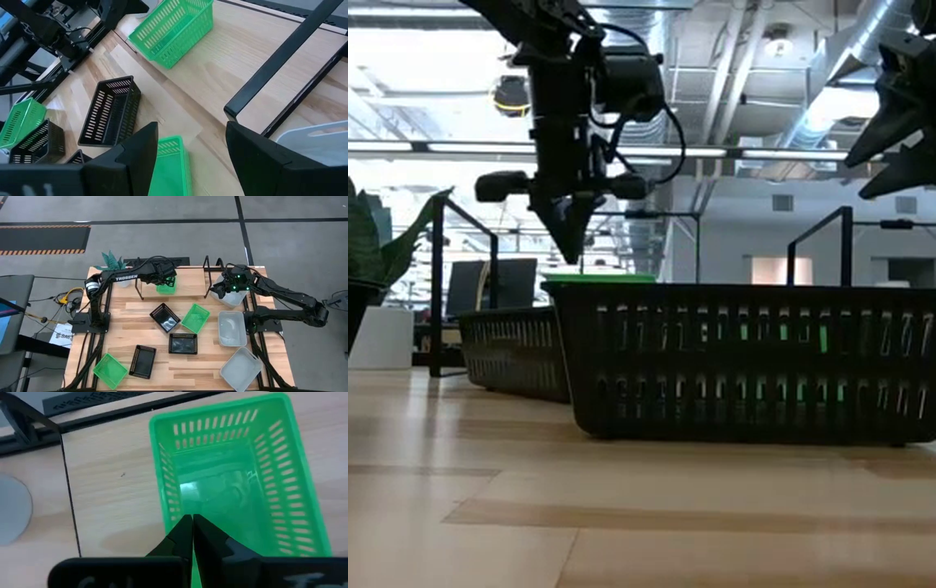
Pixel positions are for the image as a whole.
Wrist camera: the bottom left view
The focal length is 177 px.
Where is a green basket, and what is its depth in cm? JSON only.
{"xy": [239, 485], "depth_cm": 19.2}
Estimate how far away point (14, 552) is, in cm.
24.4
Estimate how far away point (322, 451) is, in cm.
19.0
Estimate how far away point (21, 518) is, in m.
0.234
